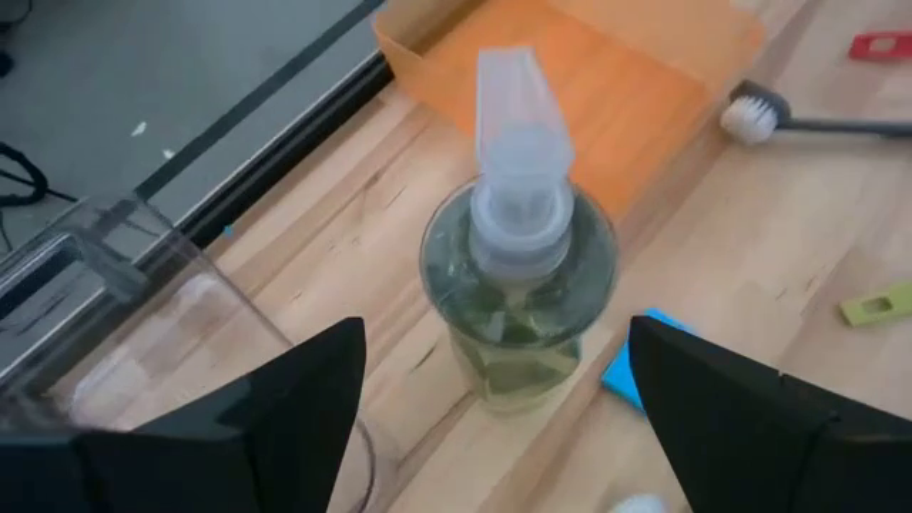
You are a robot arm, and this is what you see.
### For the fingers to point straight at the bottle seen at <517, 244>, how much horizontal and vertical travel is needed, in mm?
Needs 6 mm to the right and 16 mm up to point at the bottle seen at <517, 244>.

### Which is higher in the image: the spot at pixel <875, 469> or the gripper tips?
The gripper tips are higher in the image.

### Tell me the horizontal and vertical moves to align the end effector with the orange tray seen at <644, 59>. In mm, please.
Translate 157 mm to the right and 85 mm up.

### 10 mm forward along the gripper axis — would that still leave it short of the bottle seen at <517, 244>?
Yep.

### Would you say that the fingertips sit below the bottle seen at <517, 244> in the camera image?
Yep.

